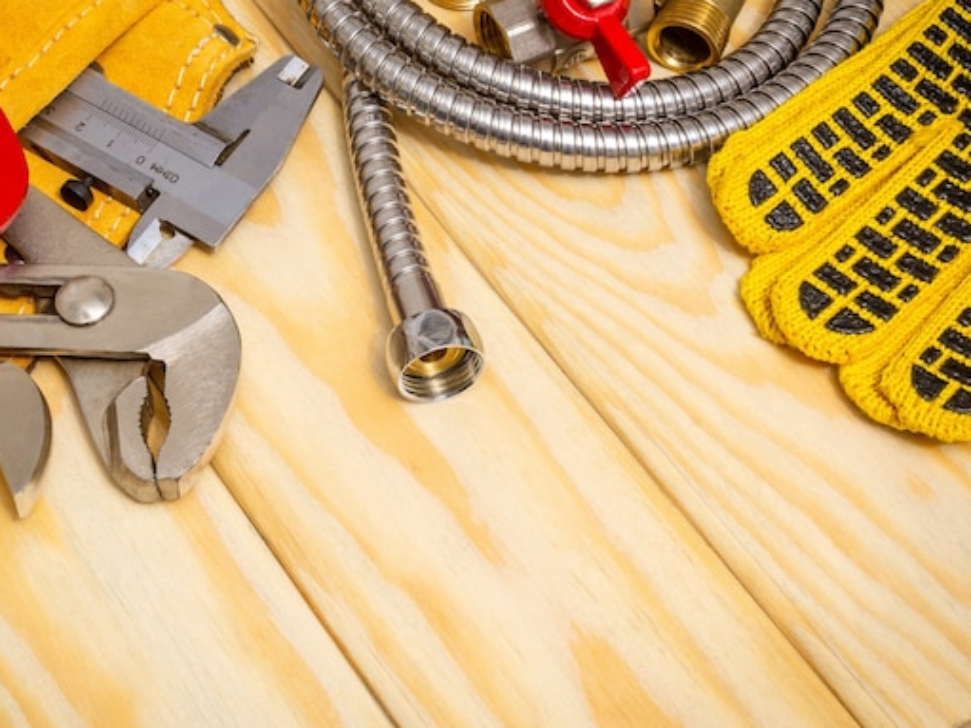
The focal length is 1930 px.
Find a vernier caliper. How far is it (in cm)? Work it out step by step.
Location: (177, 154)
Edges: (33, 147), (295, 135)
Size in the image = sqrt((295 - 33)^2 + (147 - 135)^2) = 262 px
True size ≈ 6.8 cm
Distance = focal length * true size / size in the image = 1930 * 6.8 / 262 = 50.1 cm
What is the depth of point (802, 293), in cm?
48.3
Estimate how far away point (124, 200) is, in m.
0.497
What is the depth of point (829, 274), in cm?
48.4
